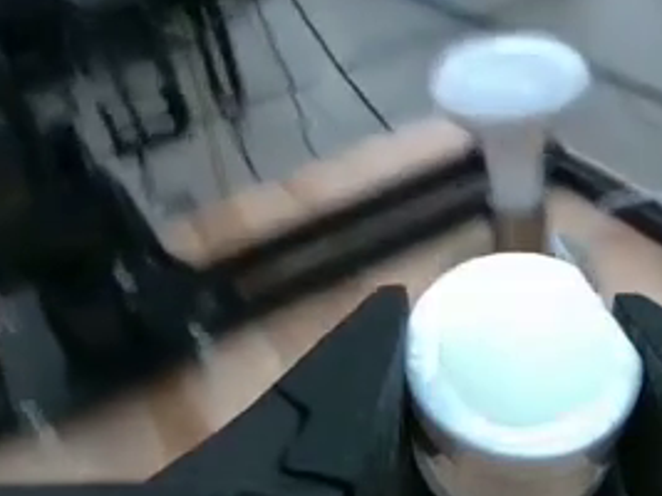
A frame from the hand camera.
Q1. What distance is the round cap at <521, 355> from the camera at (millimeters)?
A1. 89 millimeters

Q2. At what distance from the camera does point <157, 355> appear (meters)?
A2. 0.543 meters

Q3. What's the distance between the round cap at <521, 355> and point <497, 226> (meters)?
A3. 0.435 meters

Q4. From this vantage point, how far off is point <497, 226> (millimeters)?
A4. 515 millimeters

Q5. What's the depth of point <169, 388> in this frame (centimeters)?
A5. 54.7 centimeters

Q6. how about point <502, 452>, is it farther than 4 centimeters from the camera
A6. Yes

